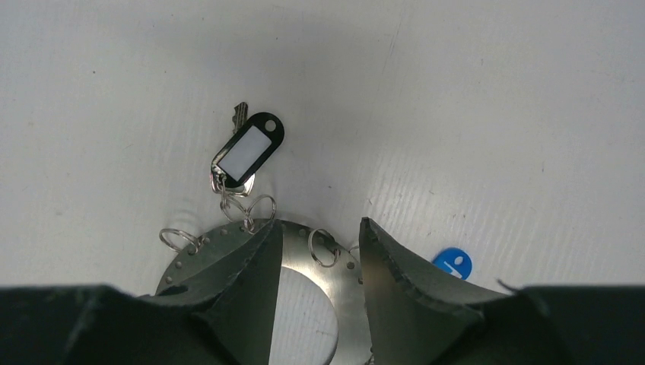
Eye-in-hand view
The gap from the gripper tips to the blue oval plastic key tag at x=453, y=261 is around 0.095 meters.
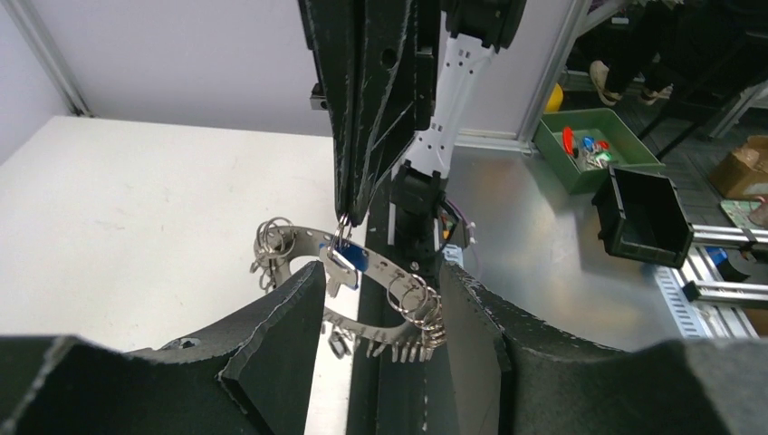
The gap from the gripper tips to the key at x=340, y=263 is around 0.051 meters.
